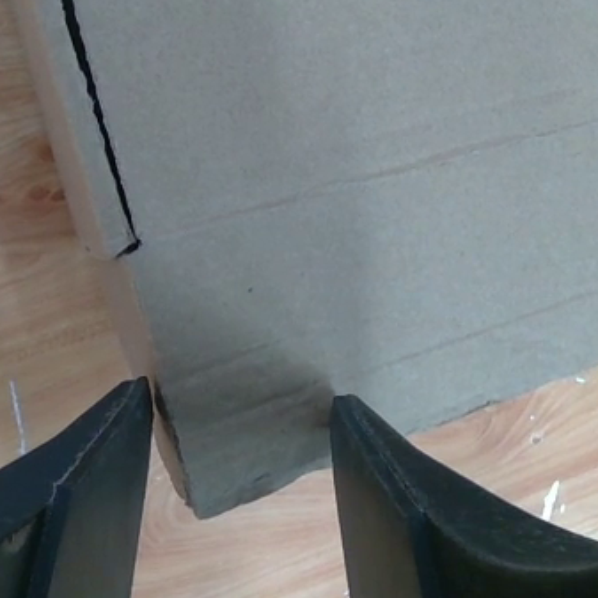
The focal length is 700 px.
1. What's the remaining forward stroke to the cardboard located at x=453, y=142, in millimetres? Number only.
47
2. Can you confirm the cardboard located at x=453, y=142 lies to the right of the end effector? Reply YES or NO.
YES
